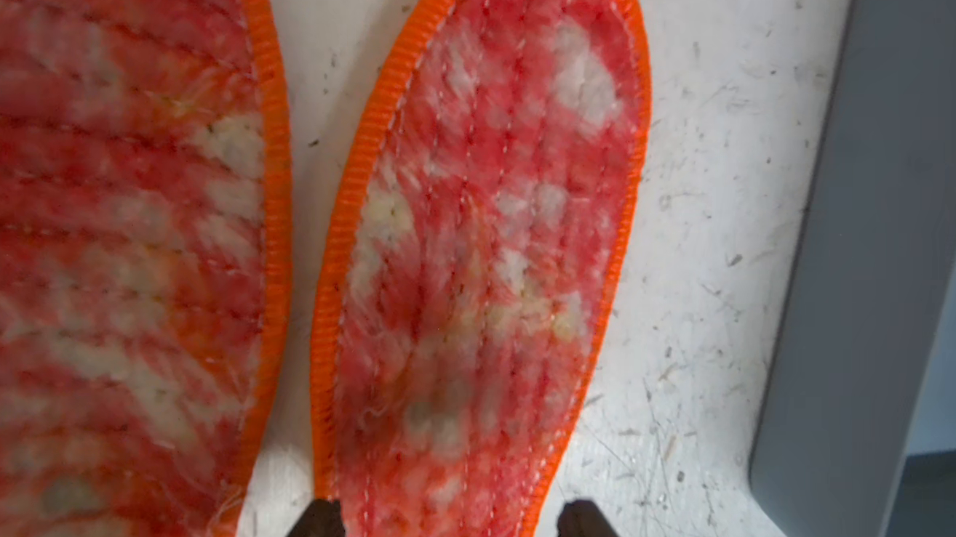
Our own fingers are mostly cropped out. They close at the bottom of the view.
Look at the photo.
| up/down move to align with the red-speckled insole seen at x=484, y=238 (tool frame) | up 4 cm |
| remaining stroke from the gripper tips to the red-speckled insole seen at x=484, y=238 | 4 cm |
